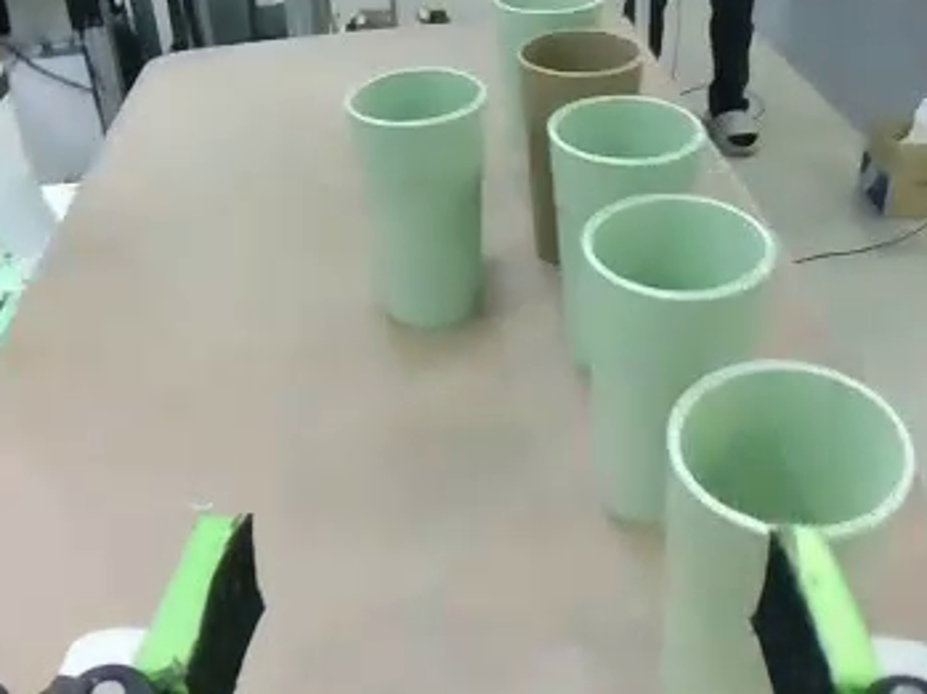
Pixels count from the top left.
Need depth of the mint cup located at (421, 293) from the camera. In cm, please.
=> 63.6
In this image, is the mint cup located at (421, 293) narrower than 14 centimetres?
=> yes
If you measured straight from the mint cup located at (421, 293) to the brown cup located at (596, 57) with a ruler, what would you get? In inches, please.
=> 8.3
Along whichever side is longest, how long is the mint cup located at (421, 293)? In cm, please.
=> 17.3
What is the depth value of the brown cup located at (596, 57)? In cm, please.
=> 66.5
